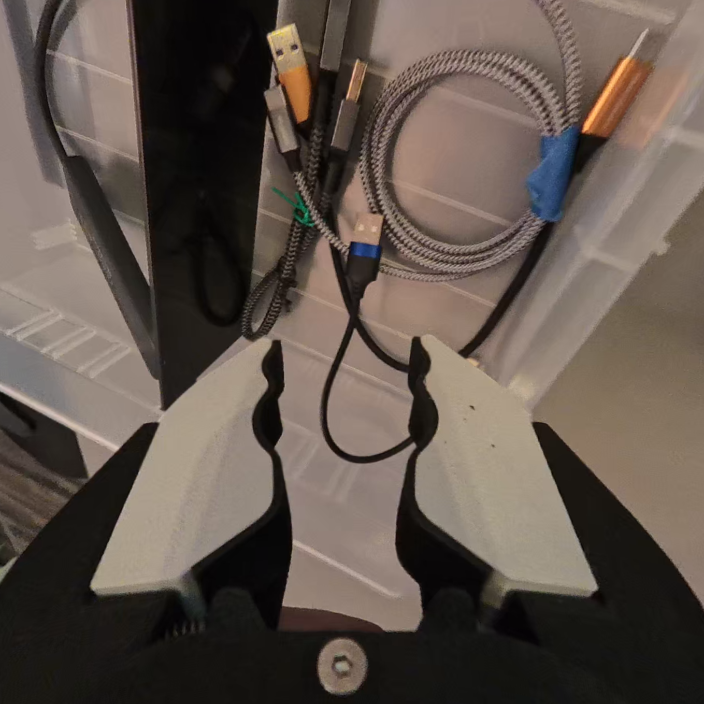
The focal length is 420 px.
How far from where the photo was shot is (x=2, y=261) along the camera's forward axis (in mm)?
237

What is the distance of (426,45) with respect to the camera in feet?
0.516

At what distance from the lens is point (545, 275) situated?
15.9 centimetres

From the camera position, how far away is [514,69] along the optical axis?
5.60 inches

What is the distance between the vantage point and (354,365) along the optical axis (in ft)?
0.792

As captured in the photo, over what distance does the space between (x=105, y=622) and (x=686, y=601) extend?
8.1cm

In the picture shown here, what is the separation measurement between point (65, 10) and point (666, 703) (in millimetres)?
300

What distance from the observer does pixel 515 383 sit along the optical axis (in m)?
0.158

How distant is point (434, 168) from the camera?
175 millimetres

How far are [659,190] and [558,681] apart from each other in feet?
0.392

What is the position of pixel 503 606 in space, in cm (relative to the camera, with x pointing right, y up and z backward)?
(2.2, -3.8, -6.0)

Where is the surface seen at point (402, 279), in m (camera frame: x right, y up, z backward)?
(0.024, 0.034, -0.205)

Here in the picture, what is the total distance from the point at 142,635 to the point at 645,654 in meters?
0.065

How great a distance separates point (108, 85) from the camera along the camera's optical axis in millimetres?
210

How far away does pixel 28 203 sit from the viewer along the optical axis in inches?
9.40

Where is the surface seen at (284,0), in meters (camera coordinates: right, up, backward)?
(-0.026, 0.130, -0.165)
